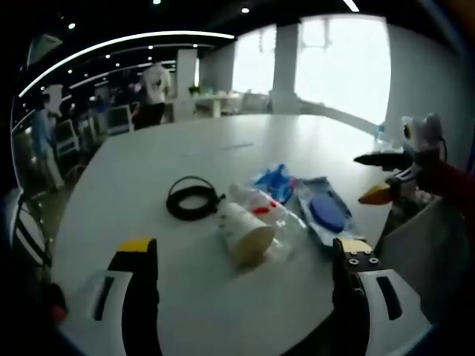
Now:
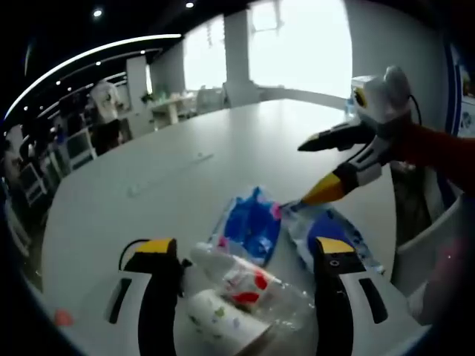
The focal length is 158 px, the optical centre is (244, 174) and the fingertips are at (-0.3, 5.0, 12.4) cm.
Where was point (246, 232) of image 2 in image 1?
[269, 187]
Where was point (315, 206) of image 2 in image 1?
[320, 186]
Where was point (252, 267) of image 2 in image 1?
[269, 198]
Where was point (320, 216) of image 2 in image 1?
[322, 193]
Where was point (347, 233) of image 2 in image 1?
[341, 210]
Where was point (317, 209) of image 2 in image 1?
[322, 188]
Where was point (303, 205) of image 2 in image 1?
[311, 183]
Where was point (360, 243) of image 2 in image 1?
[349, 219]
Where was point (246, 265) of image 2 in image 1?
[265, 195]
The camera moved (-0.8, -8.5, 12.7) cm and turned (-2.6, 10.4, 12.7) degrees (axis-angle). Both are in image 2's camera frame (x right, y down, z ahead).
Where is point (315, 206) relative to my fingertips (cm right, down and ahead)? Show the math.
In image 1: (320, 186)
Lens distortion: too large to triangulate
Depth by eye: about 27.7 cm
Right of the camera: about 13.6 cm
Down from the camera: about 6.2 cm
Offset = (right, down, depth) - fingertips = (13.6, 6.2, 27.7) - (-0.3, 5.0, 12.4) = (13.9, 1.2, 15.3) cm
Would closing now pinch that exact spot? no
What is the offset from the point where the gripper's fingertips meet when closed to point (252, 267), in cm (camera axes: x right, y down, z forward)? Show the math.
In image 1: (269, 198)
Lens distortion: too large to triangulate
Depth by eye: about 16.1 cm
Right of the camera: about 1.0 cm
Down from the camera: about 10.9 cm
Offset = (right, down, depth) - fingertips = (1.0, 10.9, 16.1) - (-0.3, 5.0, 12.4) = (1.3, 5.9, 3.7) cm
Would closing now pinch that exact spot? no
